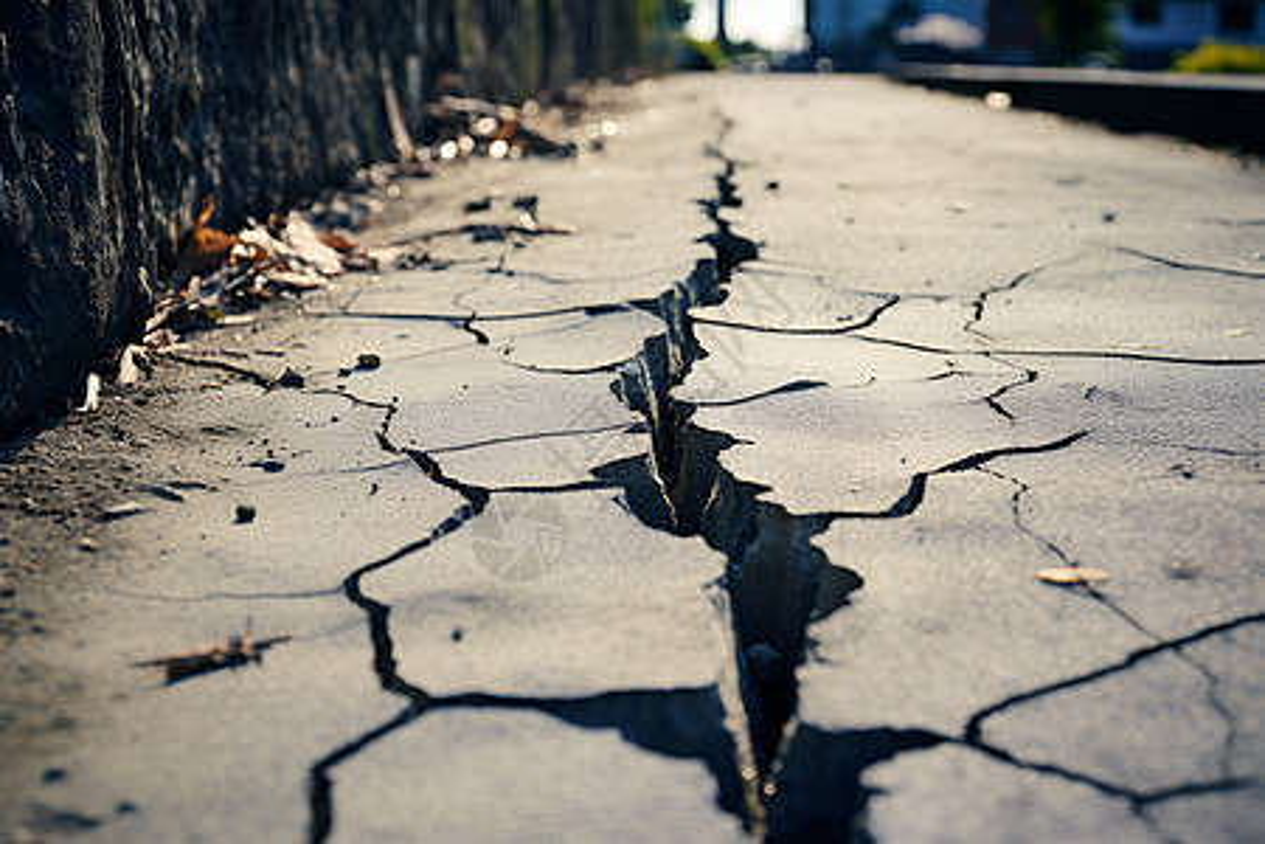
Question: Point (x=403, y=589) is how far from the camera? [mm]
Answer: Approximately 935 millimeters.

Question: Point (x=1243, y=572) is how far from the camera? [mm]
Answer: Approximately 924 millimeters.

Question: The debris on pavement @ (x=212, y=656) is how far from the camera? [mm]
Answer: Approximately 869 millimeters.

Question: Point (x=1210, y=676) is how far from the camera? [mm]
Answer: Approximately 832 millimeters.

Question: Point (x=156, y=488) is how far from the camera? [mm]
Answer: Approximately 1069 millimeters.

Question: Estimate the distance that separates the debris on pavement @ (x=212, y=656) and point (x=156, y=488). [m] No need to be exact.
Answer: Straight line: 0.23 meters.

